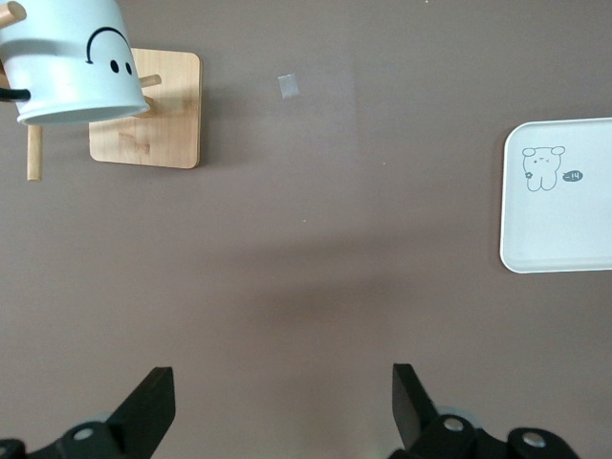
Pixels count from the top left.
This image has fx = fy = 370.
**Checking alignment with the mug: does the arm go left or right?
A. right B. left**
B

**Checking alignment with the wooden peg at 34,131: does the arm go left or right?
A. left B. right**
A

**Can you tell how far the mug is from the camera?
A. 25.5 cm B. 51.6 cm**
A

